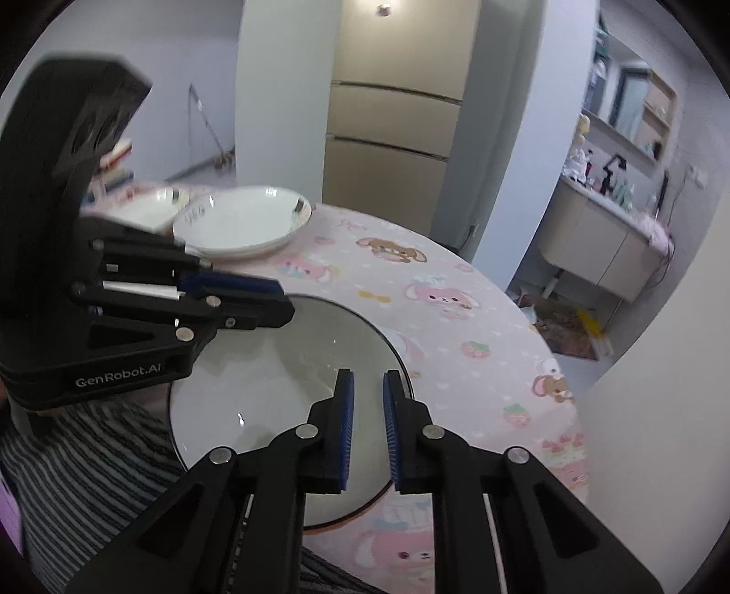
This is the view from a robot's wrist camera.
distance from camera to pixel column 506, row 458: 6.4 cm
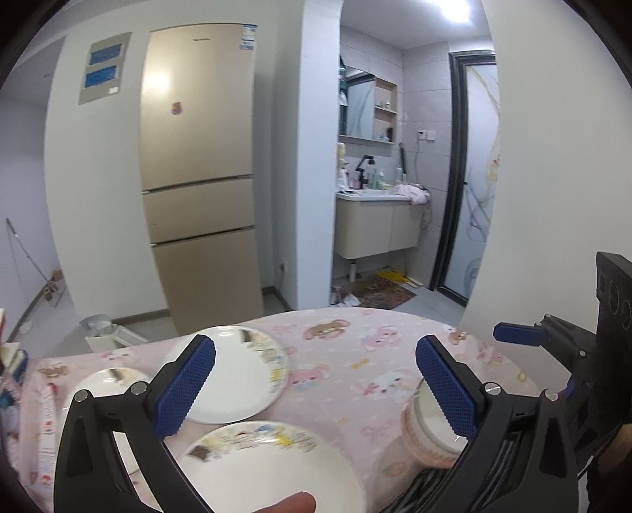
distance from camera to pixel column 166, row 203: 90.3 cm
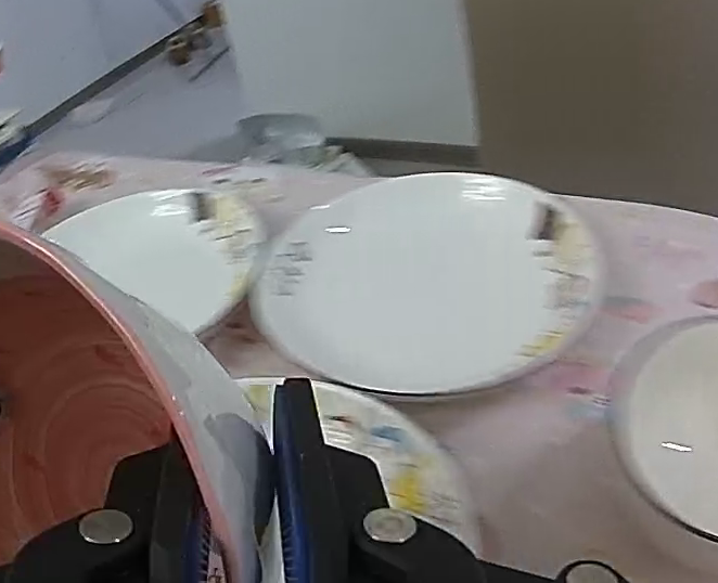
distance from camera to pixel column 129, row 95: 291.9 cm
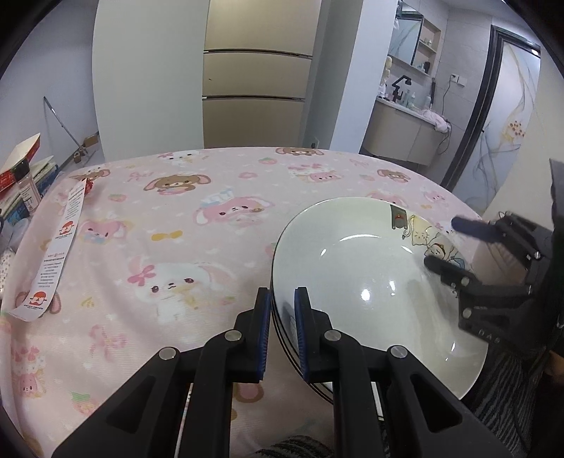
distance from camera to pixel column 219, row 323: 15.1 cm
